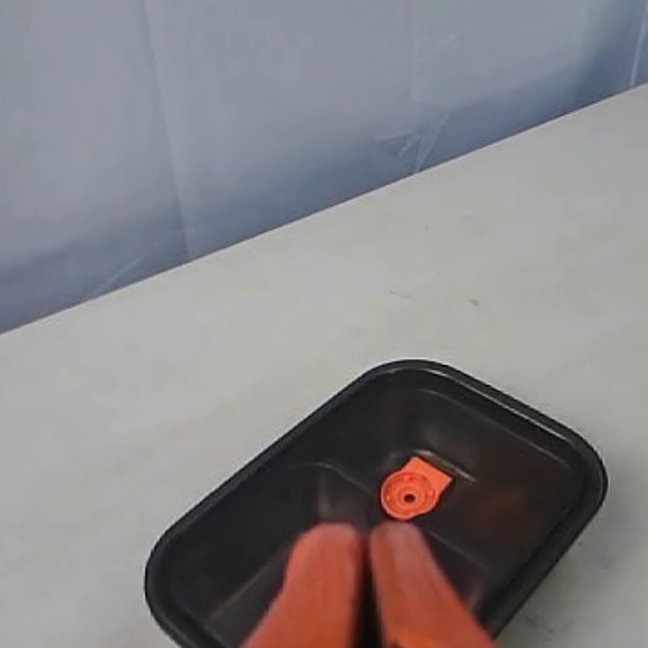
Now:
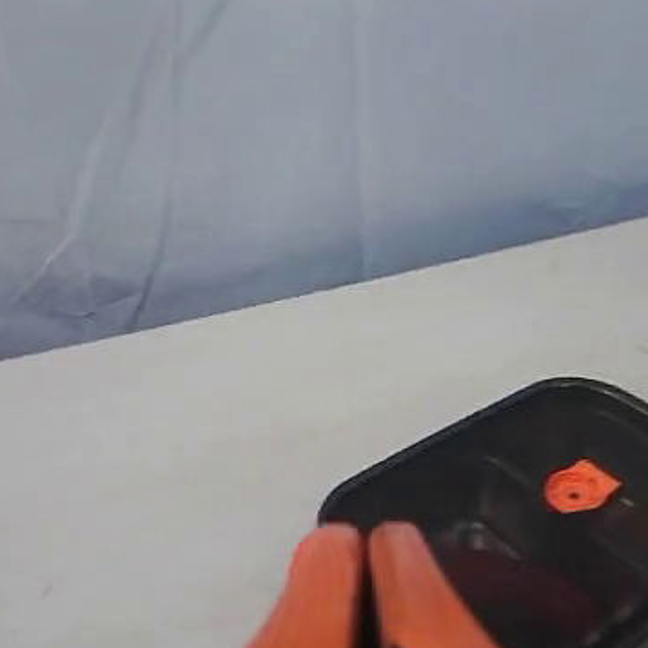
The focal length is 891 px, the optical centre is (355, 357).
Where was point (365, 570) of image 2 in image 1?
on the gripper
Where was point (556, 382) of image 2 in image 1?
[386, 368]
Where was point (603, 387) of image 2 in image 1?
[433, 367]
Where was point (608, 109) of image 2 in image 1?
[423, 40]
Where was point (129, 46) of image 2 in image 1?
out of view
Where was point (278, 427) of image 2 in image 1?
[103, 442]
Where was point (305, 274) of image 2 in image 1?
[121, 248]
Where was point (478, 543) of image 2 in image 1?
hidden
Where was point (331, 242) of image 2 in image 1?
[145, 211]
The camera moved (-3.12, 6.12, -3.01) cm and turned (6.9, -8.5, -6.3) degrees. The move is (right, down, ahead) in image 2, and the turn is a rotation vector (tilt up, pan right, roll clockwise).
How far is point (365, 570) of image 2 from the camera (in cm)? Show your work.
Same point in image 1: it moves with the camera, so can't triangulate
Estimated depth ~ 10.1 cm
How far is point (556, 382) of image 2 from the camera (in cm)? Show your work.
Same point in image 1: (386, 368)
Lens distortion: small
With the camera's turn undone = (386, 368) rotated by (-6.9, 8.5, 6.3) degrees = (513, 488)
Shift in y = 488 - 382 = 106 px
Pixels from centre = 488 - 357 = 131 px
Depth = (focal length * move down - pixels from centre * move ahead) / shift = (891 * 6.12 - 131 * (-3.01)) / 106 = (5452.92 - (-394.31)) / 106 = 5847.23 / 106 = 55.2 cm
